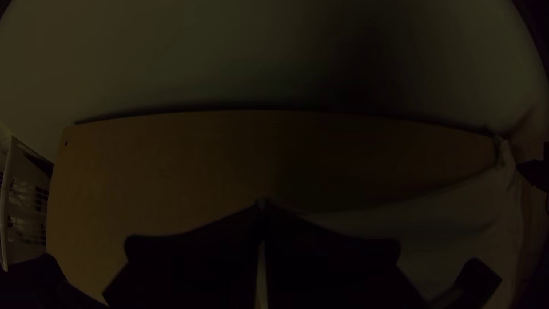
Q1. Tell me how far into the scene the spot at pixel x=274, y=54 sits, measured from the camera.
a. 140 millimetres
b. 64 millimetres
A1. a

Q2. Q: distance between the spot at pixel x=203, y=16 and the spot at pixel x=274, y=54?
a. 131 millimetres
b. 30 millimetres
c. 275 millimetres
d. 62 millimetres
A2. d

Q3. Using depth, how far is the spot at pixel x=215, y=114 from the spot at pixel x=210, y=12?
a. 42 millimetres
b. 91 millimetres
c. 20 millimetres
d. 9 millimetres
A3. b

